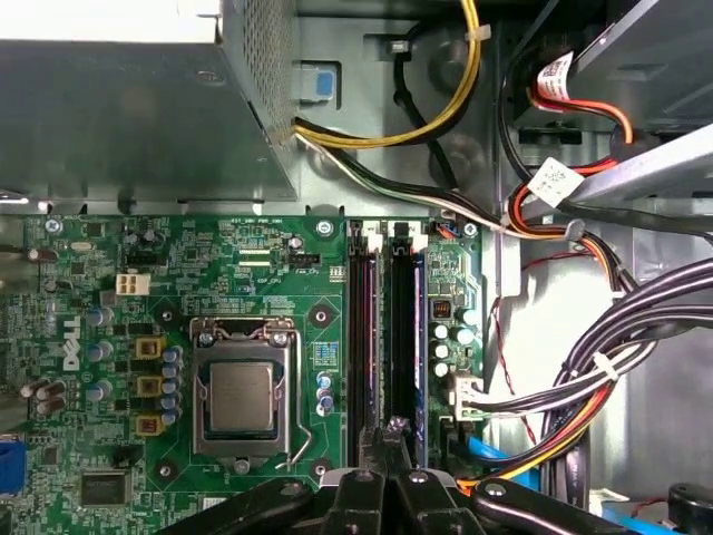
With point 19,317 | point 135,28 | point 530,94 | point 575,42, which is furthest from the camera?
point 19,317

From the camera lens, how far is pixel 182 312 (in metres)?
0.215

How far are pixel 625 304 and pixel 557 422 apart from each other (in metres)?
0.053

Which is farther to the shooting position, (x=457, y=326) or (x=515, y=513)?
(x=457, y=326)

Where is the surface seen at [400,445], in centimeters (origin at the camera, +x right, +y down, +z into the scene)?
(1.4, 5.4, 13.8)

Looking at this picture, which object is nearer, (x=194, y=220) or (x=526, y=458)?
(x=526, y=458)

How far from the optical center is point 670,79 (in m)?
0.171

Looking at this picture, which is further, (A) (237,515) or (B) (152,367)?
(B) (152,367)

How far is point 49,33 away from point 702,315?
0.642 feet

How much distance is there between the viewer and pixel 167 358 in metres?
0.207

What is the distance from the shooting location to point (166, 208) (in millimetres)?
224

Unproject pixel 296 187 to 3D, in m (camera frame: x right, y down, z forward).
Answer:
(-0.028, -0.042, 0.215)

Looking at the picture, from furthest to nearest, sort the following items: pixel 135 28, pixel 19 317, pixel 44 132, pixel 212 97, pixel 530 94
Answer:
pixel 19 317 → pixel 530 94 → pixel 44 132 → pixel 212 97 → pixel 135 28

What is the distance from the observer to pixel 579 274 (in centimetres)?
23.8

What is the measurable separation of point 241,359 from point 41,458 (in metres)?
0.108

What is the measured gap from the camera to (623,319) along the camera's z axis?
168mm

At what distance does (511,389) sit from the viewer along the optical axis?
21.3 centimetres

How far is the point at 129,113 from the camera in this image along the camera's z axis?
4.32 inches

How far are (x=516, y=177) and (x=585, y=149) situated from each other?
0.040 metres

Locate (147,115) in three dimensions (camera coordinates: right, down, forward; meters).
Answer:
(-0.053, -0.040, 0.111)

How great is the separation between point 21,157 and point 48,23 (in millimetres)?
94

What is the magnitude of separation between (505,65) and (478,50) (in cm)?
8.1

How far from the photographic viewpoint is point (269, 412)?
0.210 metres
